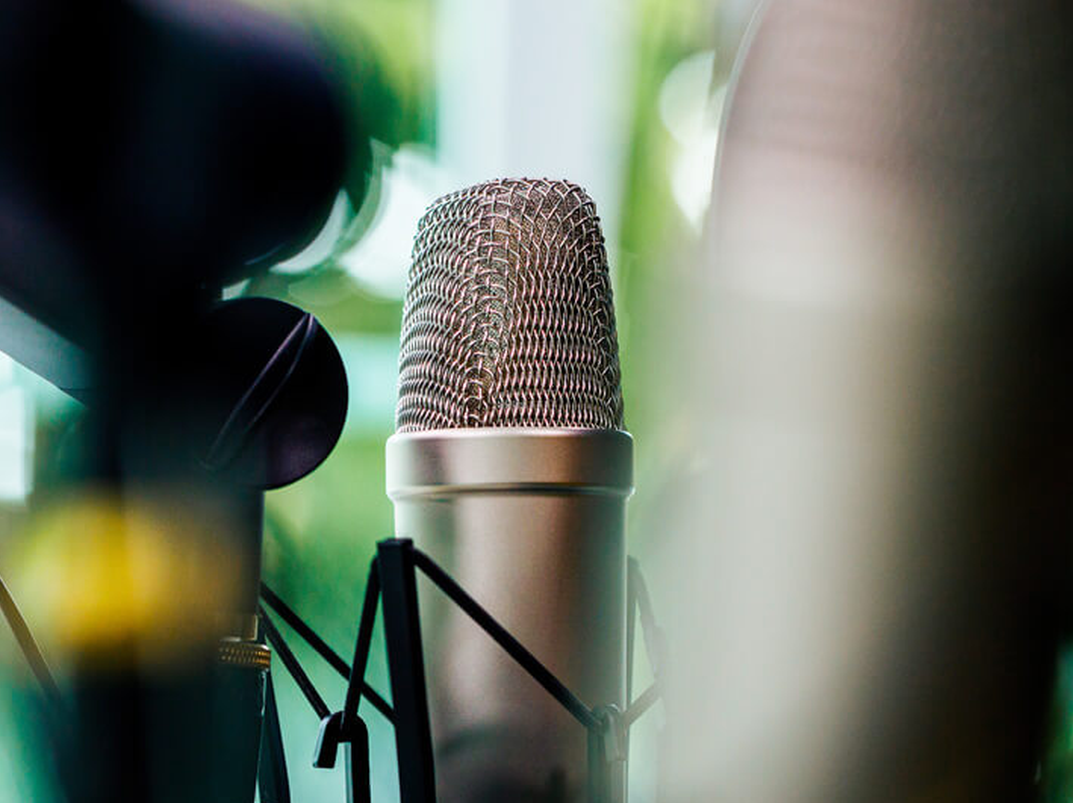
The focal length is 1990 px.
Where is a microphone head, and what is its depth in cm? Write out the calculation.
Location: (510, 313)
Edge pixels: (500, 427), (519, 180)
Apparent size = sqrt((519 - 500)^2 + (427 - 180)^2) = 248 px
Actual size: about 5.4 cm
Depth = focal length * actual size / apparent size = 1990 * 5.4 / 248 = 43.3 cm
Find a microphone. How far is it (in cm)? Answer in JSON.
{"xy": [513, 495], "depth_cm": 42.0}
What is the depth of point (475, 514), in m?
0.421
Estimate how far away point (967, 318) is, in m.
0.269
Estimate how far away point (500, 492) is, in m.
0.420
